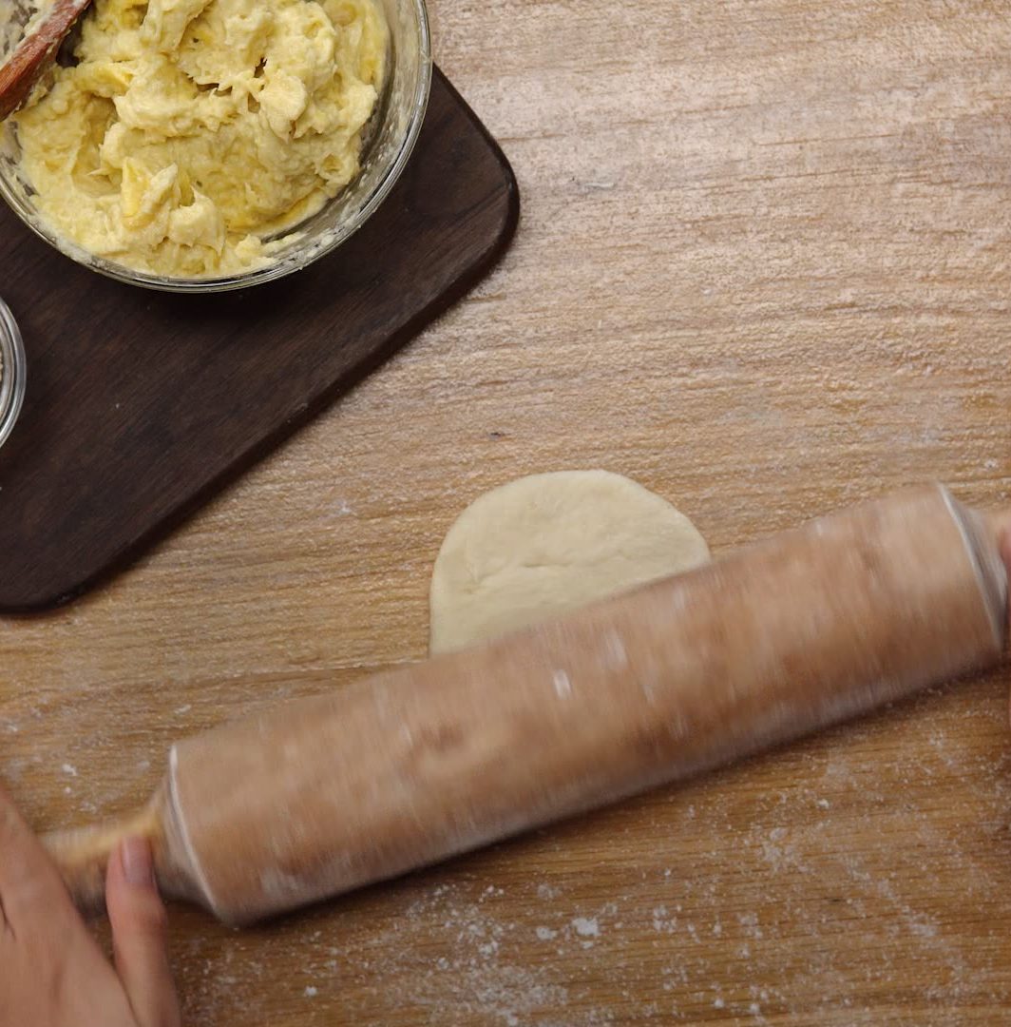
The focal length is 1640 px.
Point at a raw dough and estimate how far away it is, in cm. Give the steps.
Pixel: (553, 552)
Endpoints: (432, 591), (682, 513)
Span in the image = √((682 - 432)² + (591 - 513)²) = 262 px
Actual span ≈ 9.1 cm
Depth = focal length × actual span / span in the image = 1640 × 9.1 / 262 = 57.0 cm
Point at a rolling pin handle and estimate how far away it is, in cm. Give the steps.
Pixel: (101, 848)
Endpoints: (61, 876), (161, 826)
Span in the image = √((161 - 61)² + (876 - 826)²) = 112 px
Actual span ≈ 3.6 cm
Depth = focal length × actual span / span in the image = 1640 × 3.6 / 112 = 52.7 cm
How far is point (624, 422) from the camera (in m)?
0.581
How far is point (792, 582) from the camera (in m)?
0.502
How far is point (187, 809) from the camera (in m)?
0.508
